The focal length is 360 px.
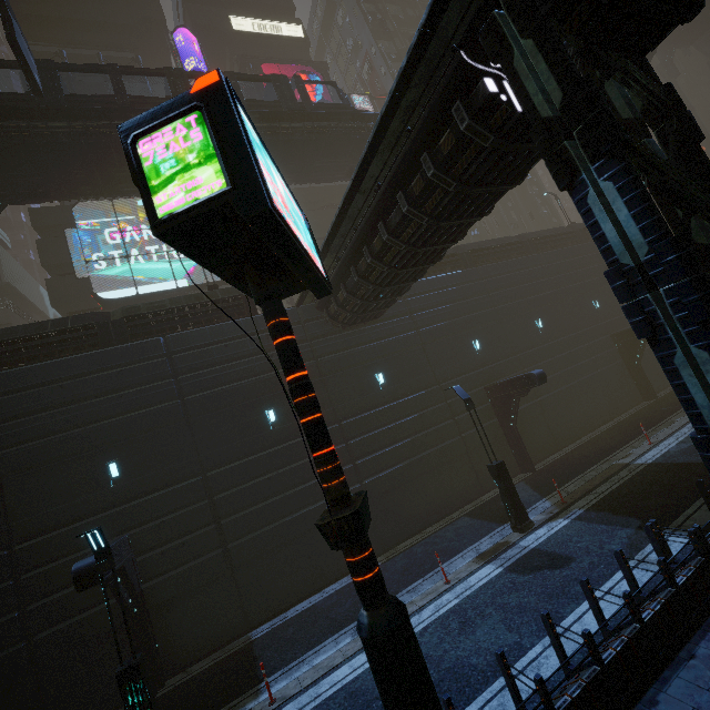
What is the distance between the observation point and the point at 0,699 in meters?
10.6

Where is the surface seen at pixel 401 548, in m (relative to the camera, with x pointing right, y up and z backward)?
(1.98, -8.35, -15.30)

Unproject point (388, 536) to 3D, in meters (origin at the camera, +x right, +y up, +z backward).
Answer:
(1.51, -8.10, -15.86)

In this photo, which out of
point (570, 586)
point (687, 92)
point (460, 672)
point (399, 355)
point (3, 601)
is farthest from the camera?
point (687, 92)

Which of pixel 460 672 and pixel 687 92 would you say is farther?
pixel 687 92

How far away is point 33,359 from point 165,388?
4983 mm

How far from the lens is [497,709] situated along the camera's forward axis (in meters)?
6.55

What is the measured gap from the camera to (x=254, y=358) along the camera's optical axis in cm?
1592

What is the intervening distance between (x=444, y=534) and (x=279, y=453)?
7.82 meters

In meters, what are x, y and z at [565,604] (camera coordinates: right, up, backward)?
(5.04, -5.97, -8.51)

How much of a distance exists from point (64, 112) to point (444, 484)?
2552 centimetres

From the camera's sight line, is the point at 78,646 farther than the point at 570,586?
Yes

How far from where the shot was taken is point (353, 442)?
53.6 ft

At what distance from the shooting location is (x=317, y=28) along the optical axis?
50875mm

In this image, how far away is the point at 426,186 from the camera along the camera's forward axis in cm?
918

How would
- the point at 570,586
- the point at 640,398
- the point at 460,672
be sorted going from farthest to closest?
the point at 640,398, the point at 570,586, the point at 460,672

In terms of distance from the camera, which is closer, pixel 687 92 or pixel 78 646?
pixel 78 646

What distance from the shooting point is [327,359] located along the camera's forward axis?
56.0 feet

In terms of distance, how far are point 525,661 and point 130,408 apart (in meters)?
14.4

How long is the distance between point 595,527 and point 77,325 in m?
20.4

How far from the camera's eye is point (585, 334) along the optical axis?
78.2 feet

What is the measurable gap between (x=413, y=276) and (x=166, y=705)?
15883mm

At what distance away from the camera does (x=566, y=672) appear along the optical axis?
21.3ft
